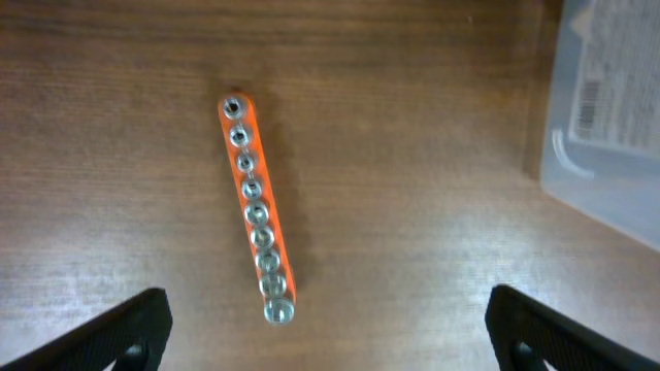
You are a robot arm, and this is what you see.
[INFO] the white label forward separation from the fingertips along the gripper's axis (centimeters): 7
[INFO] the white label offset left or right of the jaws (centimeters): 12 right
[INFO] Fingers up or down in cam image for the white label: up
